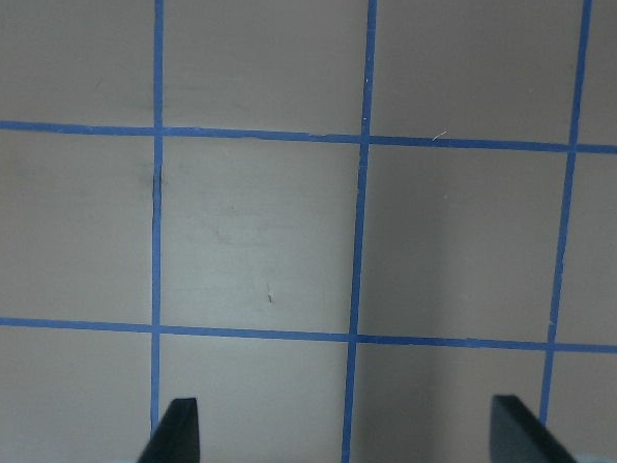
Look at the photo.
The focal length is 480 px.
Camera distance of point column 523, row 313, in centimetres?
57.5 cm
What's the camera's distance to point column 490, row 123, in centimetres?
55.1 cm
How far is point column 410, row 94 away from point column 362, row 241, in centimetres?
17.7 cm
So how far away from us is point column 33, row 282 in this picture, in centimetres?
57.5 cm
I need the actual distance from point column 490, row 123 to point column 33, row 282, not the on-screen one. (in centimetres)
57.2 cm
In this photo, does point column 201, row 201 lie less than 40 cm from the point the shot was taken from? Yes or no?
no
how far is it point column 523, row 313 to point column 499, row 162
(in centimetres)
18.3 cm
